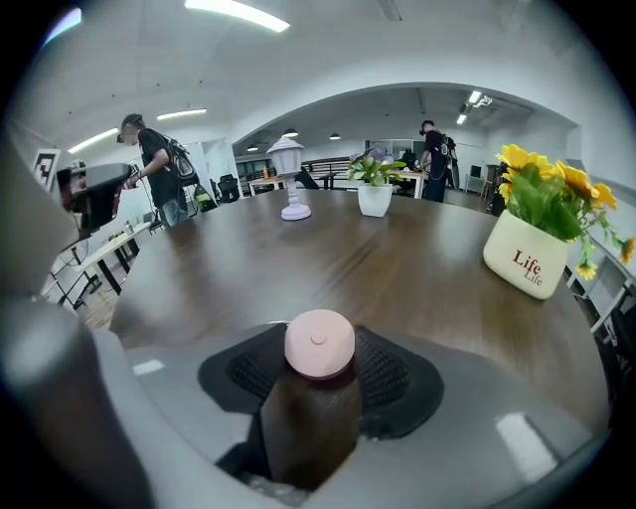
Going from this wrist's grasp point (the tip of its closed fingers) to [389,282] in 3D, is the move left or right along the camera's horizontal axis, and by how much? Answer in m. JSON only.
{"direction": "right", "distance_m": 0.082}

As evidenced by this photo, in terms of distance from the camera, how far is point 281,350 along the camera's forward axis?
87mm

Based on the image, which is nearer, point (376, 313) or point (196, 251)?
point (376, 313)

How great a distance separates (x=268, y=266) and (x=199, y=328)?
111 millimetres

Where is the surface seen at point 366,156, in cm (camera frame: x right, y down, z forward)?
(9.4, -19.3, 26.6)

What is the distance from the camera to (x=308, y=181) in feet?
7.343

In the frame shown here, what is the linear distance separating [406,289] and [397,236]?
0.130 metres

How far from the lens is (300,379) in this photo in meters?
0.078

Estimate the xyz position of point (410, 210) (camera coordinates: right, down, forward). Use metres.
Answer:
(0.250, -0.113, 0.365)

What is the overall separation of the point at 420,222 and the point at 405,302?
24.6 centimetres

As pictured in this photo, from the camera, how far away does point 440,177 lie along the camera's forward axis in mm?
1643

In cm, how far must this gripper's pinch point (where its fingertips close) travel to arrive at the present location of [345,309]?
3.8

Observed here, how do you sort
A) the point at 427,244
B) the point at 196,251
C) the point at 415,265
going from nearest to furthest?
the point at 415,265 < the point at 427,244 < the point at 196,251

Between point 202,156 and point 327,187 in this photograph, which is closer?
point 327,187

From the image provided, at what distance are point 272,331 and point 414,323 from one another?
0.369ft

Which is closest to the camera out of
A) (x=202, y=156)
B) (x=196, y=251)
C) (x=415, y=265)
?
(x=415, y=265)

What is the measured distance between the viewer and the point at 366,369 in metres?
0.071

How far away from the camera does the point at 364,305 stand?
0.131 metres

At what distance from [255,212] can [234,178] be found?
158.80 inches

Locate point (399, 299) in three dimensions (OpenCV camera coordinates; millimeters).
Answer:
(78, 47, 131)

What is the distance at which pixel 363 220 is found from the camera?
317 mm

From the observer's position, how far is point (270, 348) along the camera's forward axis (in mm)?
75

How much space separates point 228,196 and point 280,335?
448.0 centimetres

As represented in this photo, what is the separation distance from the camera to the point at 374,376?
0.064 m

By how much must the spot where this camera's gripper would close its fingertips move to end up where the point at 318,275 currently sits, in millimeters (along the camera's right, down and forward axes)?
(5, -24, 66)

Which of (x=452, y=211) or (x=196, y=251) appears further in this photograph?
(x=452, y=211)

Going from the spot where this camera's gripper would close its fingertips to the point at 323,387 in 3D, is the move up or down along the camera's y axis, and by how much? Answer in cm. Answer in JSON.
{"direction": "down", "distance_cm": 3.5}
